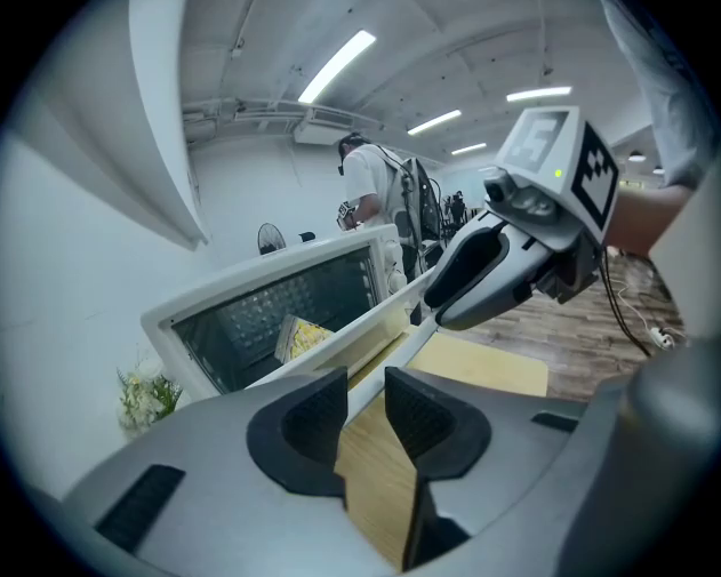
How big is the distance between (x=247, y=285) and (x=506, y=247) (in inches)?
9.94

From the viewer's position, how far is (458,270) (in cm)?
15.9

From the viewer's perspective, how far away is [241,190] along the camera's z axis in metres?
2.180

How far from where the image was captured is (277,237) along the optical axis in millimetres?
2509

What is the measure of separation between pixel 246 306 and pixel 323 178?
347.4cm

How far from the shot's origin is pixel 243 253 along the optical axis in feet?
7.661

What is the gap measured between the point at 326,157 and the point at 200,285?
3.949 meters

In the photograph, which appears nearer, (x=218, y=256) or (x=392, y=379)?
(x=392, y=379)

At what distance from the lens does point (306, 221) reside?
114.41 inches

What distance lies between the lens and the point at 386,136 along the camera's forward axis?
3308mm

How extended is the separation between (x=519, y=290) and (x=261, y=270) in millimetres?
241

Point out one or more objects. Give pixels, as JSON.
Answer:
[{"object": "bar", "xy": [418, 344]}]

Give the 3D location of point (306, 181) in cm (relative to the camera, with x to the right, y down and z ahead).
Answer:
(-100.0, -199.6, 282.5)

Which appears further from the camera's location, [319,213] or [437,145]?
[437,145]

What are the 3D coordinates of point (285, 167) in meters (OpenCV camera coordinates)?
(-1.341, -2.146, 2.544)

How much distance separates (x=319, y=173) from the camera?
2.953 meters

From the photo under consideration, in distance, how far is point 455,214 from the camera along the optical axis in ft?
14.117

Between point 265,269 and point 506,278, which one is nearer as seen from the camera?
point 506,278
